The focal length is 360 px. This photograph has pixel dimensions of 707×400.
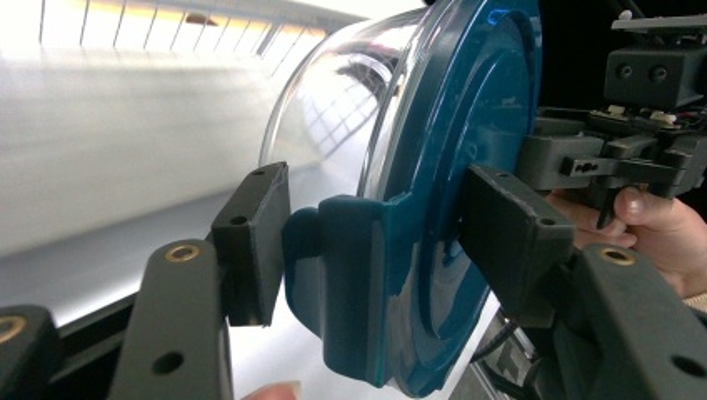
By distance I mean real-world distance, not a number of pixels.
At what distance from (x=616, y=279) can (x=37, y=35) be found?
390mm

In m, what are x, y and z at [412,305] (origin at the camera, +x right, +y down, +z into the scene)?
(0.017, 0.031, 0.105)

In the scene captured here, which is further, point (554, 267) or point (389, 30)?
point (389, 30)

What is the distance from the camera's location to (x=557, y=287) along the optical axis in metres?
0.078

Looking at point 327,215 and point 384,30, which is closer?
point 327,215

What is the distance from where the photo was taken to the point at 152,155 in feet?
0.964

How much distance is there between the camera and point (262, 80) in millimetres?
431

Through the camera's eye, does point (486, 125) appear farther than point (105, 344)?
Yes

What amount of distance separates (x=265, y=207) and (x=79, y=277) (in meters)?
0.217

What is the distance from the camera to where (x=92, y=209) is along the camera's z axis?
247 mm

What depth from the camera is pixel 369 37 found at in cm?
13.4

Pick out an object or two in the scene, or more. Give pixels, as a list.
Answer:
- clear bowl (334, 107)

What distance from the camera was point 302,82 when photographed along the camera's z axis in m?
0.156

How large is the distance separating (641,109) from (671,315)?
8.31 inches

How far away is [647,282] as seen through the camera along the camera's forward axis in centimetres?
6.5

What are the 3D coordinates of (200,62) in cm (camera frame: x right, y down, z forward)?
(-16.1, -14.5, 37.9)

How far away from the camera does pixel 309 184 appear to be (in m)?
0.130

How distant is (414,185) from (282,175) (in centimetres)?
4.1
